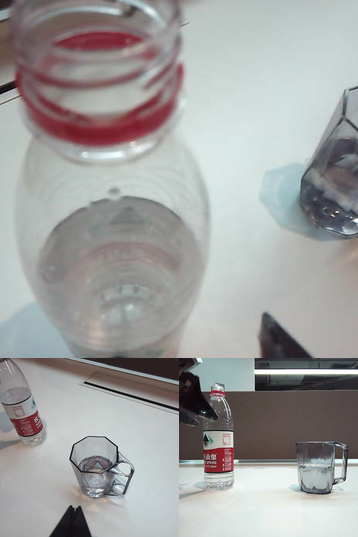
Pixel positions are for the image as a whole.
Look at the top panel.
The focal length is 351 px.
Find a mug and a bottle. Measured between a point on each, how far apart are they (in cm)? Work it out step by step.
Mug: at (355, 167), depth ~ 24.2 cm
Bottle: at (112, 233), depth ~ 29.2 cm
Difference across the image ~ 17.9 cm
Depth difference = 29.2 - 24.2 = 5.0 cm
Total distance = sqrt(difference across the image**2 + depth difference**2) = sqrt(17.9**2 + 5.0**2) = 18.6 cm
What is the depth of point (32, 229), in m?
0.293
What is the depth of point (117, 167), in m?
0.336
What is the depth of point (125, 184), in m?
0.324
